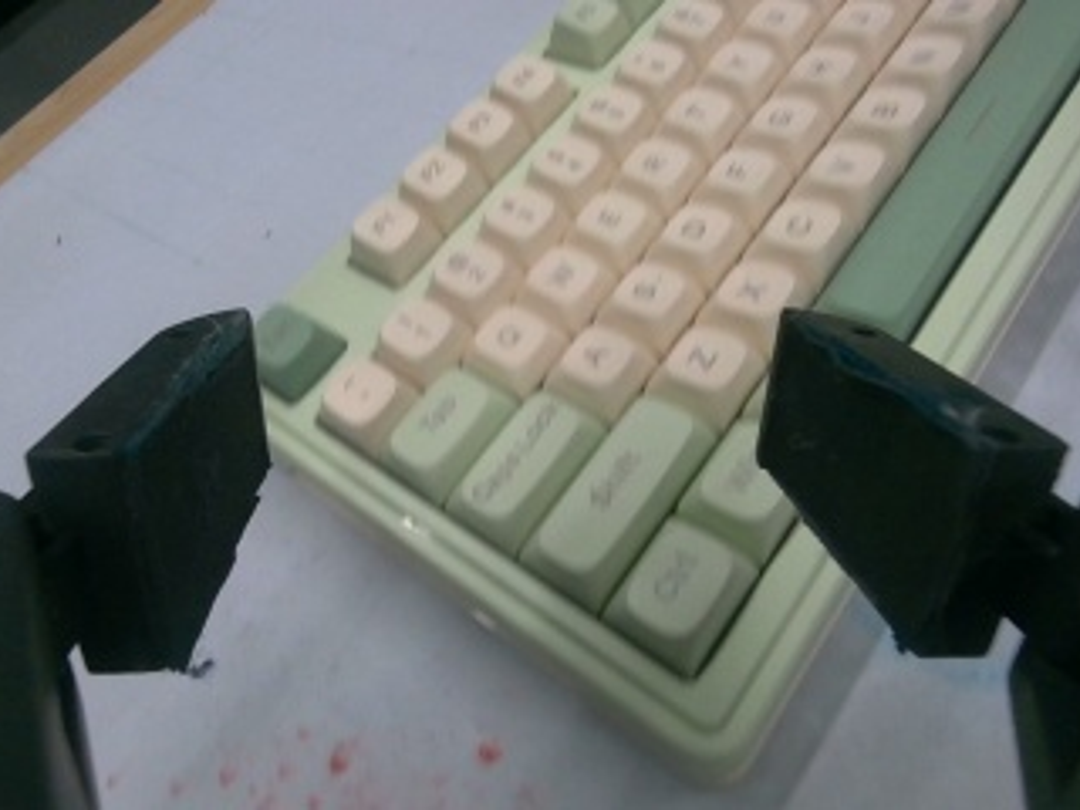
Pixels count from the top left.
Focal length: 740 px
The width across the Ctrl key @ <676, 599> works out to 1.6 centimetres.
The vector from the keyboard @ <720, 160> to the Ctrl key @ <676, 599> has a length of 10.2 centimetres.
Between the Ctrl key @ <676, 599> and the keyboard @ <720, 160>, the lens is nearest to the Ctrl key.
